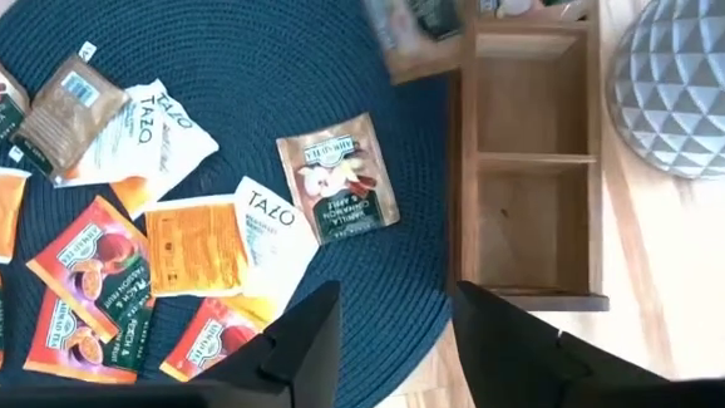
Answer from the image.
> Could you tell me the side and height adjustment to line the gripper up with the tan-brown tea sachet near column 79, row 101? Answer in mm. A rough figure will do.
208 mm to the left and 39 mm up
> How far should the hand move laterally to line up with the tea packet near column 334, row 163? Answer in mm. A rough figure will do.
32 mm to the left
> Checking: how far is the tan-brown tea sachet near column 79, row 101 from my camera right now? Answer in mm. A rough figure will do.
278 mm
